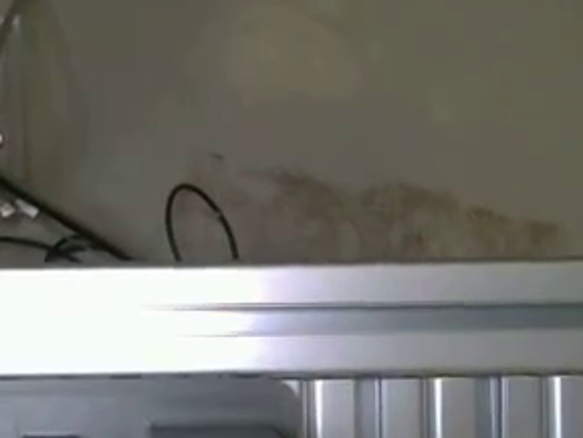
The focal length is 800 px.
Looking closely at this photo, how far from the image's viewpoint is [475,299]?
0.273m

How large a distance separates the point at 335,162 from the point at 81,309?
0.916m

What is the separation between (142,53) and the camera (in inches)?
44.67

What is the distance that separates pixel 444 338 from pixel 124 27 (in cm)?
96.4

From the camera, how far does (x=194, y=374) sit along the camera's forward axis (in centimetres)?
25.3

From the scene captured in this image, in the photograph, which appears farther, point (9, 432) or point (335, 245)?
point (335, 245)

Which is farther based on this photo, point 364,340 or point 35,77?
point 35,77

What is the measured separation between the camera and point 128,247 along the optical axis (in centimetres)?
108.4

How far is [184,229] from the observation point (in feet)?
3.607

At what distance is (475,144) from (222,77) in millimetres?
367

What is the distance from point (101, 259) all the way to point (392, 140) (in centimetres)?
44.1

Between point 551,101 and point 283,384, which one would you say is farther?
point 551,101

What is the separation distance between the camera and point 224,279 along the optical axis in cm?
26.1

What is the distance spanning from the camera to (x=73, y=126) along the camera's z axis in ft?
3.611

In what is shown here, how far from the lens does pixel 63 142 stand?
1095mm

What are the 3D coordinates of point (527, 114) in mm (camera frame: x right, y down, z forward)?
(328, -143, 1209)

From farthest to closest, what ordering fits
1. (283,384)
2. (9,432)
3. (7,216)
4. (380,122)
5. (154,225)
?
(380,122) → (154,225) → (7,216) → (283,384) → (9,432)

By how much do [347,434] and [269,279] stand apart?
5.8cm

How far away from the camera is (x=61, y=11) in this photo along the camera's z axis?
112.6cm

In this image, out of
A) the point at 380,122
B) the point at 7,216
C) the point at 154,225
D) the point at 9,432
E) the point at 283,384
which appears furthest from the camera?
the point at 380,122

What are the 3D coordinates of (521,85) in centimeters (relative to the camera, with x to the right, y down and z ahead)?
(32.0, -18.4, 121.5)

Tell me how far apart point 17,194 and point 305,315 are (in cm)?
66.0

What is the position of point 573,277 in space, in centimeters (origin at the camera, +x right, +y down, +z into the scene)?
(9.3, 2.0, 28.0)
